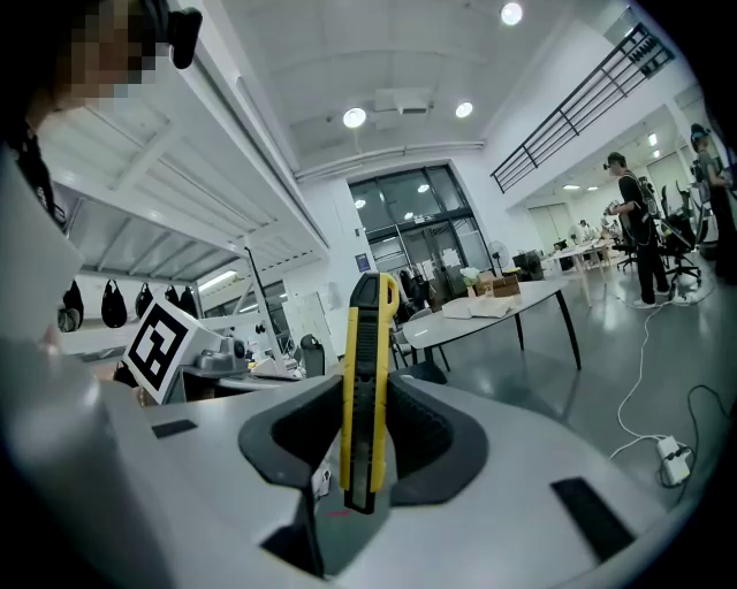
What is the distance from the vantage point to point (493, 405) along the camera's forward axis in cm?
6.0

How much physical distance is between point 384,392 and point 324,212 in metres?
4.82

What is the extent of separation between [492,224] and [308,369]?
5.64 metres

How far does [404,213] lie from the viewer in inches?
181.08

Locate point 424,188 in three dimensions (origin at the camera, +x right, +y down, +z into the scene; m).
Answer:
(1.679, -3.142, 4.696)

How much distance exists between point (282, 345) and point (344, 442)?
474.8 cm

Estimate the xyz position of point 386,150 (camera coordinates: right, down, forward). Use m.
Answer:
(0.464, -3.808, 3.906)

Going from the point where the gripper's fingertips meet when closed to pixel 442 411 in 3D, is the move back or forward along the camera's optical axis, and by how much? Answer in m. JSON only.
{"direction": "back", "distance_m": 0.043}

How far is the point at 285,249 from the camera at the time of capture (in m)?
3.46

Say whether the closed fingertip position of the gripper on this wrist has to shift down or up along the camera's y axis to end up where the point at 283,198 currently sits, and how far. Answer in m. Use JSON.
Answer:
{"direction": "up", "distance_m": 1.117}

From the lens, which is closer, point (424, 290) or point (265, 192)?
point (265, 192)

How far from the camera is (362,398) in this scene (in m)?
0.10

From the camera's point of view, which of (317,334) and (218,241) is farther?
(317,334)

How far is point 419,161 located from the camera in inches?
170.04

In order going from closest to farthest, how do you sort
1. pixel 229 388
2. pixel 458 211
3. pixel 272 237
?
pixel 229 388
pixel 272 237
pixel 458 211

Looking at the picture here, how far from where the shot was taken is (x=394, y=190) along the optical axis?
4.64 m

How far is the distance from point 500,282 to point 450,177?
17.418 feet

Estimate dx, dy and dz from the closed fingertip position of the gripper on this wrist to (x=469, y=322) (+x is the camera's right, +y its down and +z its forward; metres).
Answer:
(0.592, 0.131, 0.818)

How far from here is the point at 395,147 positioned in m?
3.92

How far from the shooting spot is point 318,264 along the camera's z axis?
13.694 feet

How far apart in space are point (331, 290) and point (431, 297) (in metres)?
2.22

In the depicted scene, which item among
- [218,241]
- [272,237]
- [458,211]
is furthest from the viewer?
[458,211]

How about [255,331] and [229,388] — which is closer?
[229,388]

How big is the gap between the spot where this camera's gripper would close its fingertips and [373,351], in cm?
1.7

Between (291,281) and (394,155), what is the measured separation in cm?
447.0

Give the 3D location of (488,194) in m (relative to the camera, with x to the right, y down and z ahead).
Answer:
(3.645, -2.937, 4.269)

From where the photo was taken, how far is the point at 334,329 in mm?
3779
